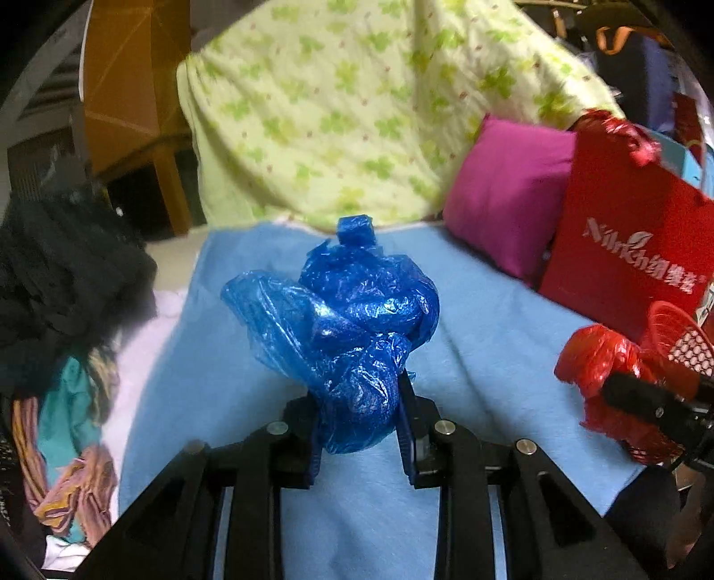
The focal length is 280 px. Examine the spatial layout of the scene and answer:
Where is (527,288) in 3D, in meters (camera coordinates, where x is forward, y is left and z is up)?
(0.475, -0.348, 0.033)

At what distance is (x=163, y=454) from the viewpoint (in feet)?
0.892

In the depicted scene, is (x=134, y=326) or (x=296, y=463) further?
(x=134, y=326)

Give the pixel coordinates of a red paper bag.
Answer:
[625,241]

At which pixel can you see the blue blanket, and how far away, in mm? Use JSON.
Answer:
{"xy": [482, 357], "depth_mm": 358}

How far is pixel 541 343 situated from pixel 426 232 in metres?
0.472

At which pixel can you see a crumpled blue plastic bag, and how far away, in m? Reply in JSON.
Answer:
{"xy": [353, 330], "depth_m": 0.102}

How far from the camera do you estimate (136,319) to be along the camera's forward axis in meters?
0.515

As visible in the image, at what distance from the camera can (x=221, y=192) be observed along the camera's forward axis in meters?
0.910

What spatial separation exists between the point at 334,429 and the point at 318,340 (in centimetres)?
3.4

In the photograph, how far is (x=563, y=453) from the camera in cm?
22.0

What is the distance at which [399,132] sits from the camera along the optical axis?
0.839 meters

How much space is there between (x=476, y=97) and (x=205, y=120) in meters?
0.910

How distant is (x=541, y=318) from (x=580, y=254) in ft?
0.445

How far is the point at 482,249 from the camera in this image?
0.571 m

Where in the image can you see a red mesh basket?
(678, 344)

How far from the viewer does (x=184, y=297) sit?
0.578 m

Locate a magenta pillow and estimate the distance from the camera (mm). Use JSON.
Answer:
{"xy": [504, 196], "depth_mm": 469}

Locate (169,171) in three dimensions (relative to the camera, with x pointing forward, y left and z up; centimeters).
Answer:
(69.5, 63.8, 46.0)

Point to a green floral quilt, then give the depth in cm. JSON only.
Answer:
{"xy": [357, 112], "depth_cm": 80.2}

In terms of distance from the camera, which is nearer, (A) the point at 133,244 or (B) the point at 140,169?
(A) the point at 133,244

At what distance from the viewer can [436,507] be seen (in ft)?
0.700

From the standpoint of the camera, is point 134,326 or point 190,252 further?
point 190,252
